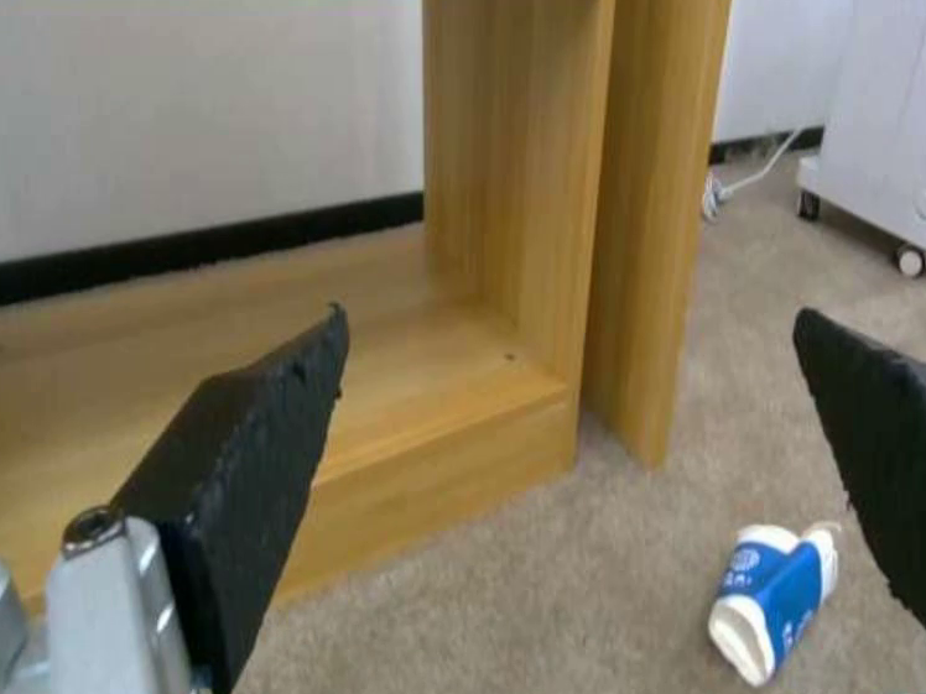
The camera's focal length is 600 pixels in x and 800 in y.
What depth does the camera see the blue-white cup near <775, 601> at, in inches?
About 20.1 in.

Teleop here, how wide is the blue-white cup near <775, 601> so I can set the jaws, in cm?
About 8.7 cm.

